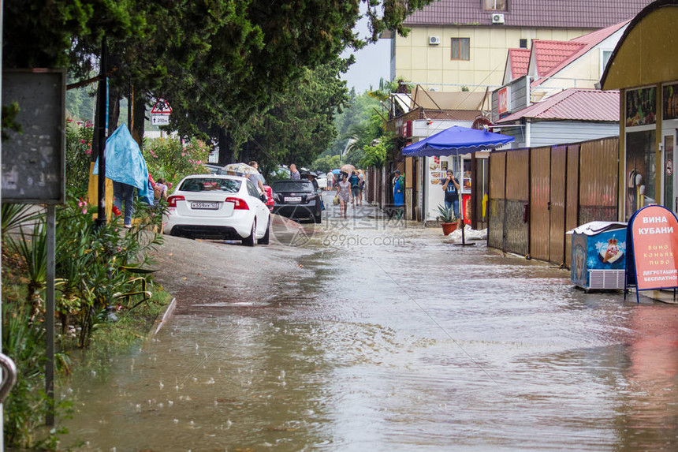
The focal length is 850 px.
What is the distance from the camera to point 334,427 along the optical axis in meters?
5.55

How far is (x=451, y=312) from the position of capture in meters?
10.5

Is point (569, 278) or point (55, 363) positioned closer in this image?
point (55, 363)

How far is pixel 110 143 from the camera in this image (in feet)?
45.6

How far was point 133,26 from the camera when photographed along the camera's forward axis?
21.3ft

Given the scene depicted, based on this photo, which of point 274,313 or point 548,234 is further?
point 548,234

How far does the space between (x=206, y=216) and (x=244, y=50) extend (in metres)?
8.35

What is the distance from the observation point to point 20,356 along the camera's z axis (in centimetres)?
514

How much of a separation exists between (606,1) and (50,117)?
191 ft

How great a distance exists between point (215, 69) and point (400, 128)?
93.3 ft

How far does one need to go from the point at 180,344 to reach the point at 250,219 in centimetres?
1048

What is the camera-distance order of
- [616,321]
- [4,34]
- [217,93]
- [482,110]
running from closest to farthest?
[4,34]
[616,321]
[217,93]
[482,110]

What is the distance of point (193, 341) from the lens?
27.6 ft

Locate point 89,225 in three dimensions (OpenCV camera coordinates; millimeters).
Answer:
(-2540, -8, 8695)

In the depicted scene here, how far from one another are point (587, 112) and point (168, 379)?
64.7 feet

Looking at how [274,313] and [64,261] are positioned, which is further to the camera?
[274,313]

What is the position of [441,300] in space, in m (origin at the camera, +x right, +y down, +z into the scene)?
(1.38, 1.01, 11.48)

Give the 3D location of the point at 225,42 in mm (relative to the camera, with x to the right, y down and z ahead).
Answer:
(-1304, -2103, 9781)

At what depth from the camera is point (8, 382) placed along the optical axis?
3.94 meters

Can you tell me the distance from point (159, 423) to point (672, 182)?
9401mm

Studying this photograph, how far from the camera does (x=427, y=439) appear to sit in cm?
529

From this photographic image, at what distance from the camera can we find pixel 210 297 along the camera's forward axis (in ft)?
38.2

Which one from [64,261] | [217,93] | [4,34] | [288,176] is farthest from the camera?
[288,176]
